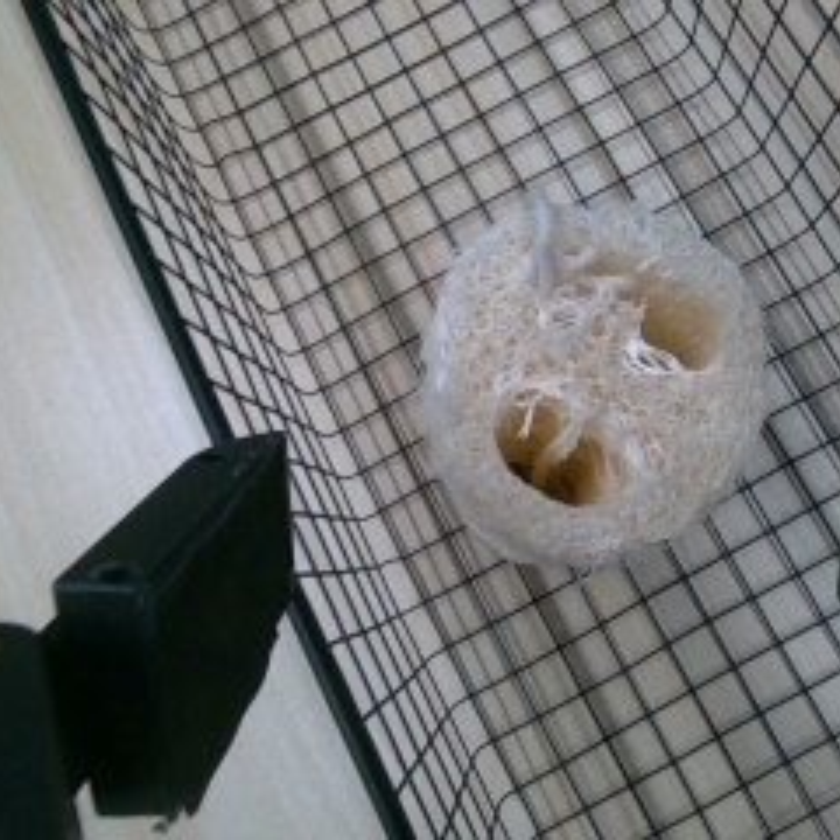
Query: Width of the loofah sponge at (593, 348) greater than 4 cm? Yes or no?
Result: Yes.
